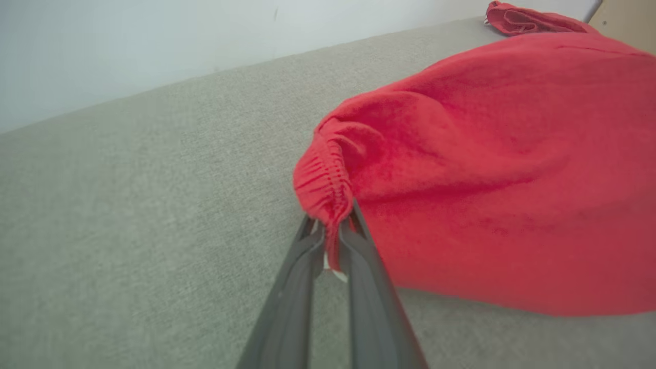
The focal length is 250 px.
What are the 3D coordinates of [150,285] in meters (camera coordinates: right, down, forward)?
(-0.099, 0.051, 0.136)

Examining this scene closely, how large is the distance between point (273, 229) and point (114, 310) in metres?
0.095

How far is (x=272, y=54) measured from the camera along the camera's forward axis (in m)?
0.470

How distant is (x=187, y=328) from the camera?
4.97 inches

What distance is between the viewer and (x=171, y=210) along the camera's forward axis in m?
0.163

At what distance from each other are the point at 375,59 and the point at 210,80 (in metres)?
0.203

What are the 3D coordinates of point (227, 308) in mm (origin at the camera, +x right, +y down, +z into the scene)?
(-54, 61, 133)

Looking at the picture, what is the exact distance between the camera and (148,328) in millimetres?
124

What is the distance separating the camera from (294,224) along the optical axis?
0.162 meters

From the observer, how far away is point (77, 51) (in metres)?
0.326

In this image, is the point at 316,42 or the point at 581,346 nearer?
the point at 581,346

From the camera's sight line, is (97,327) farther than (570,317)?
No

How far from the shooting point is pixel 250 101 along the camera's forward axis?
9.56 inches

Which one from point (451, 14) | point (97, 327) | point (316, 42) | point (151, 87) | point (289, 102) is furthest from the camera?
point (451, 14)

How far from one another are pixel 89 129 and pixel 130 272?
0.160m

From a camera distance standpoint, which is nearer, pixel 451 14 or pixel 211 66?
pixel 211 66

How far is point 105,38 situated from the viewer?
1.096 ft

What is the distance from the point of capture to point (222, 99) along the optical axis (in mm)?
244

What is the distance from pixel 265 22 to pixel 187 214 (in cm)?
41.0

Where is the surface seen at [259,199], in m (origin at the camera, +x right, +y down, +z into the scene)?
(-0.047, 0.003, 0.171)

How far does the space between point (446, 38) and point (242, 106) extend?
0.334m

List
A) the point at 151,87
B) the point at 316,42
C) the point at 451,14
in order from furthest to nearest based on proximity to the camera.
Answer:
the point at 451,14, the point at 316,42, the point at 151,87

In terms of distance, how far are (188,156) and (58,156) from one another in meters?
0.109
